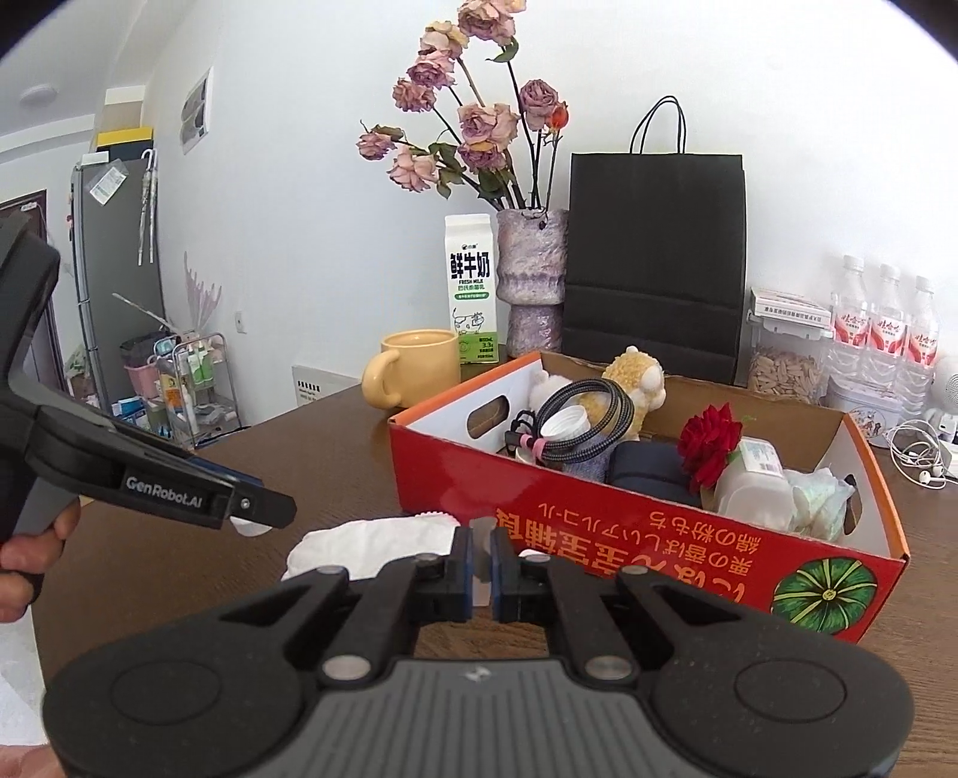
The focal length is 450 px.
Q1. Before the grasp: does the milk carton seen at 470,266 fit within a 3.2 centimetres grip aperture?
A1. No

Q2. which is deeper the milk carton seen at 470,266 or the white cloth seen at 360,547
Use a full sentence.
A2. Between the white cloth seen at 360,547 and the milk carton seen at 470,266, the one that lies farther from the camera is the milk carton.

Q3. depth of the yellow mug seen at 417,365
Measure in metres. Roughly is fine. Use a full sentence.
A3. Along the camera's viewing axis, the yellow mug seen at 417,365 is 0.50 metres out.

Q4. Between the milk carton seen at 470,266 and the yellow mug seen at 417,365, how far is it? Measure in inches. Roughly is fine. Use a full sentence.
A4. The estimated distance from the milk carton seen at 470,266 to the yellow mug seen at 417,365 is 9 inches.

